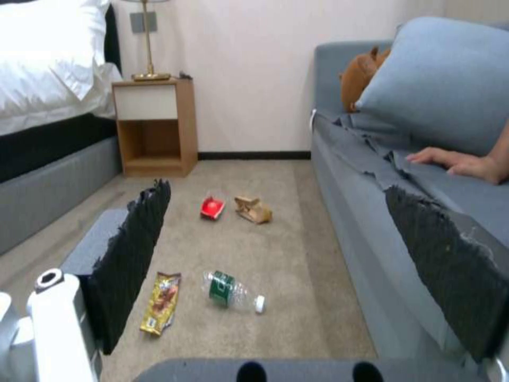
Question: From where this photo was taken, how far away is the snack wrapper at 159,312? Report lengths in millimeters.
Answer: 696 mm.

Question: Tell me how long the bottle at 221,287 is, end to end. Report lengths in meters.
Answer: 0.177 m.

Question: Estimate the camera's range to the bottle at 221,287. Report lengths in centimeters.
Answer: 69.3 cm.

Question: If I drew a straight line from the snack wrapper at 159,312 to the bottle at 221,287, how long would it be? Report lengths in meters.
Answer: 0.176 m.

